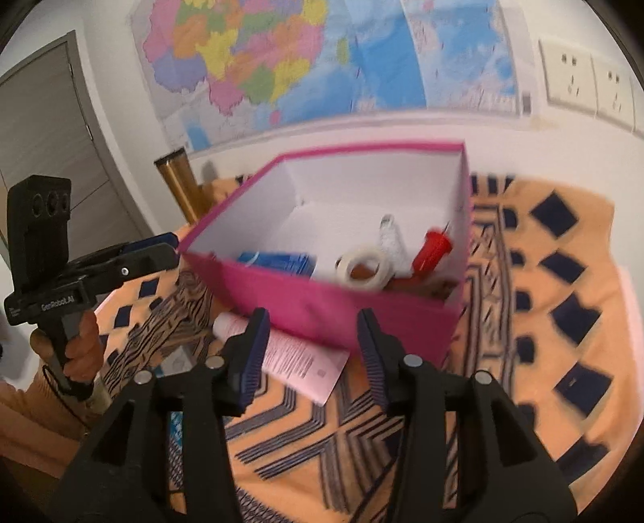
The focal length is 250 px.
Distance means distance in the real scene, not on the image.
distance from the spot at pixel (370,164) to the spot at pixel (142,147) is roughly 102 centimeters
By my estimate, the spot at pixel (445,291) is 20 centimeters from the camera.
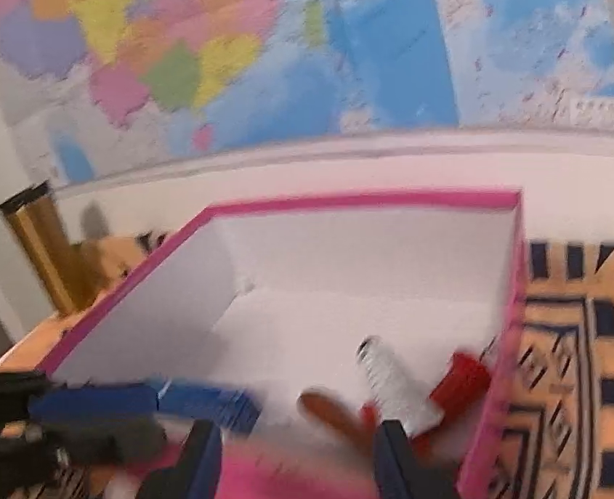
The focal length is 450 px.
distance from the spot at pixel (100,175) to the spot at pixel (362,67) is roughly 45 centimeters
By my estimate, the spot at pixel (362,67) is 35 centimeters from the camera.
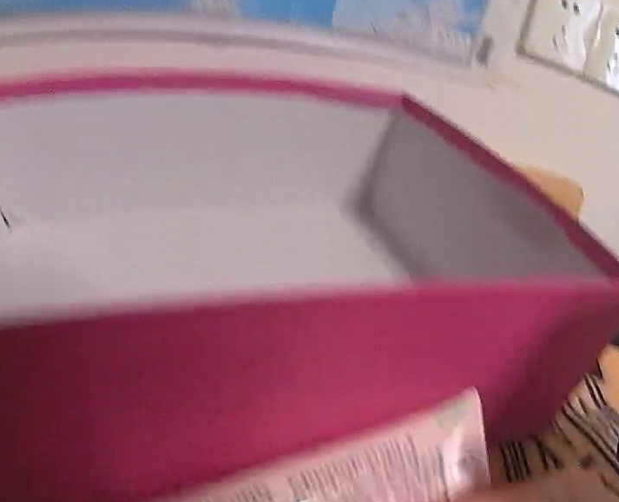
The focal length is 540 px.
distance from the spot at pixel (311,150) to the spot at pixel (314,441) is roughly 26 centimeters
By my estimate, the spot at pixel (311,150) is 39 centimeters from the camera.
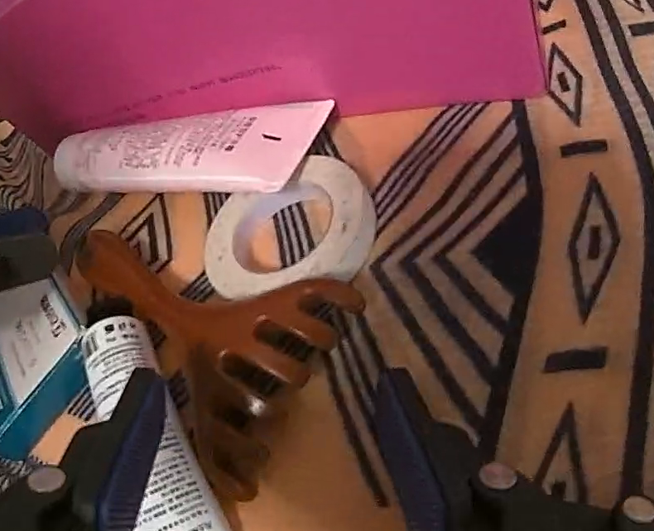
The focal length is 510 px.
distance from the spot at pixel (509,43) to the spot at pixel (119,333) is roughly 16 centimeters
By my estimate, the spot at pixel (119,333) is 15 centimeters from the camera.
